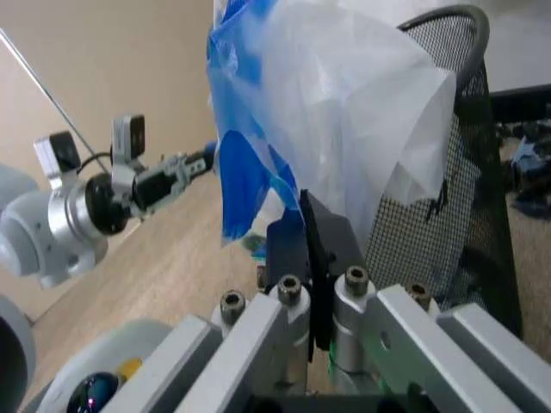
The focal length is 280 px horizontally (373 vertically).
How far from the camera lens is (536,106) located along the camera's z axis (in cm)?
46.4

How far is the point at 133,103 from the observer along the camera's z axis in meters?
1.892

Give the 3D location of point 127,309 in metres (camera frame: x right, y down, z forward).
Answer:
(-0.635, 0.331, 1.223)

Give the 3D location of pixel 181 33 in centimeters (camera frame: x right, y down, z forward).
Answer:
(-61.9, -89.4, 189.1)

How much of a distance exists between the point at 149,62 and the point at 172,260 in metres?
1.168

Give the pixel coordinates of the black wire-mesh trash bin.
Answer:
(469, 198)

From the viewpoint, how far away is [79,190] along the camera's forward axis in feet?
1.353

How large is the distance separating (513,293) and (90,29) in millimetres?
2190

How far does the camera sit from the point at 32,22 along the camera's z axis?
1.649 metres

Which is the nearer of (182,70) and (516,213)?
(516,213)

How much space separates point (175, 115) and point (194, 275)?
125.9cm

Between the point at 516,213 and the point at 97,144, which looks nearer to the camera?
the point at 516,213

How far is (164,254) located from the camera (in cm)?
137.0

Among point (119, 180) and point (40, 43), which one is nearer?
point (119, 180)

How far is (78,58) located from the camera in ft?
5.728

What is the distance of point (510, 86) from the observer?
486 mm

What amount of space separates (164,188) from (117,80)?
5.892ft

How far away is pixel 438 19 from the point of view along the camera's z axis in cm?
27.1
